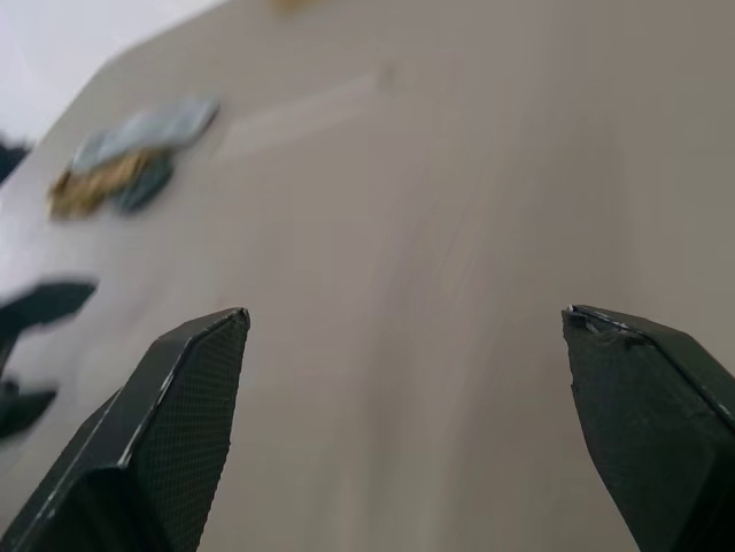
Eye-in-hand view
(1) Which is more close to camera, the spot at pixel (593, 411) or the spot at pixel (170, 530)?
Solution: spot at pixel (170, 530)
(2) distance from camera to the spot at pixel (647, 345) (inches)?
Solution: 2.9
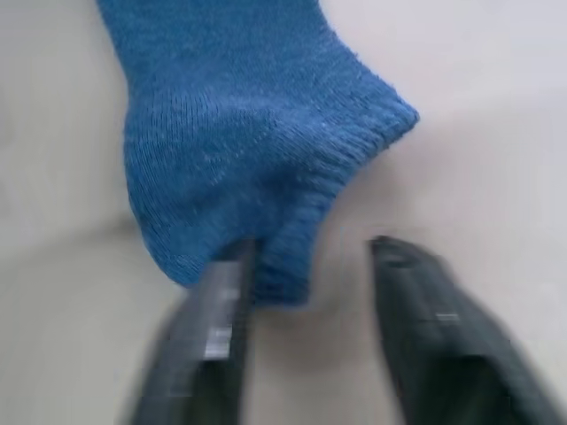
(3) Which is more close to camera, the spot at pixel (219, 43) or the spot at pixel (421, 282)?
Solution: spot at pixel (421, 282)
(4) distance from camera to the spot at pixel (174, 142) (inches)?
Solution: 3.9
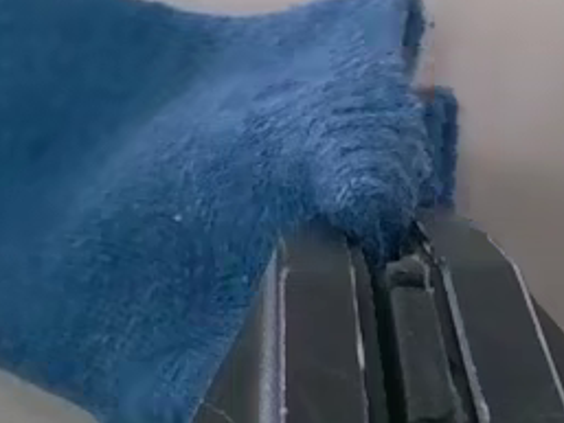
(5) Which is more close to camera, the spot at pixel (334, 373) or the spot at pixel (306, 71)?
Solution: spot at pixel (334, 373)
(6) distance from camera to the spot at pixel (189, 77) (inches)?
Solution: 6.0
